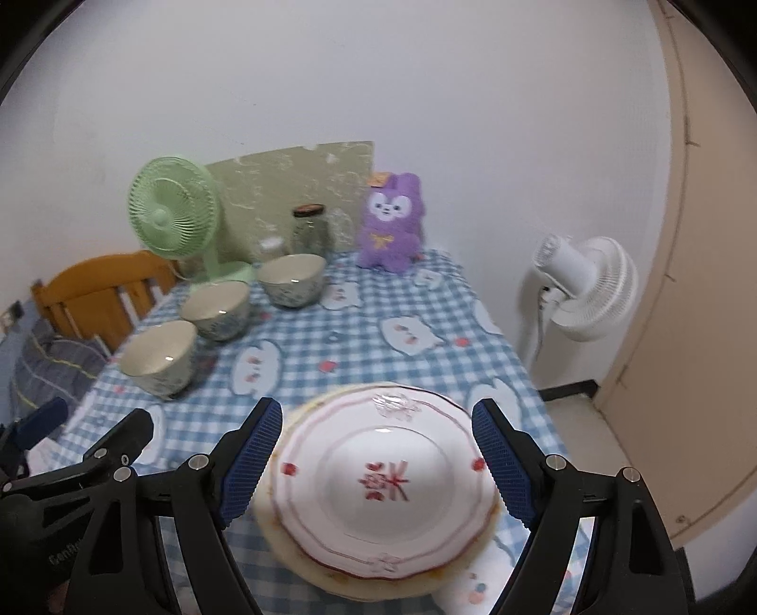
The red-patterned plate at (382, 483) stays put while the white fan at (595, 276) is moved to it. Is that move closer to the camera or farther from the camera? closer
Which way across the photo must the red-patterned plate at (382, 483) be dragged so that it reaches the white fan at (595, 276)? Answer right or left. right
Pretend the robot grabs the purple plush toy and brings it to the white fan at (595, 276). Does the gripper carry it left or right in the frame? right
